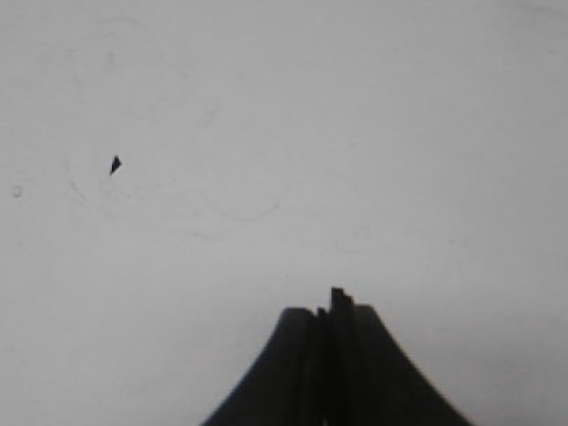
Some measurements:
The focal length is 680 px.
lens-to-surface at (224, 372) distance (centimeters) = 33.8
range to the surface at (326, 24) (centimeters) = 36.3
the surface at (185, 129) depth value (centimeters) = 36.1
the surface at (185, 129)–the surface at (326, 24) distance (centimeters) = 9.3
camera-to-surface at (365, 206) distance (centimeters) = 34.5
